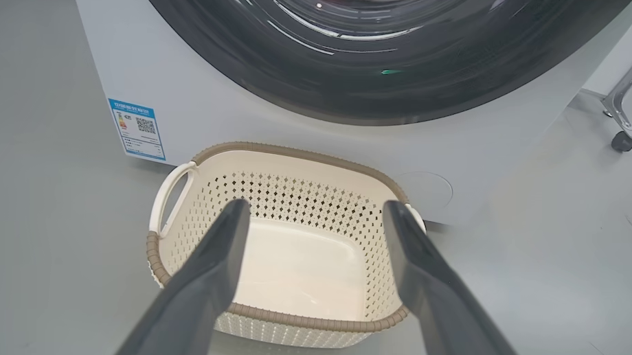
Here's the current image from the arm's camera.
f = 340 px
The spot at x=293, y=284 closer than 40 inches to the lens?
yes
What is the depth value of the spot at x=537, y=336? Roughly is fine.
about 20 inches
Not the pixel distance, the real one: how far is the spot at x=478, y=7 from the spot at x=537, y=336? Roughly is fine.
about 19 inches
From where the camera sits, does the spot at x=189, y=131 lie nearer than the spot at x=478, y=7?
no
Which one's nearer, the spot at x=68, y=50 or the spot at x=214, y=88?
the spot at x=214, y=88
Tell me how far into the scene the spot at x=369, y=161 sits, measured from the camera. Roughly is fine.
about 19 inches
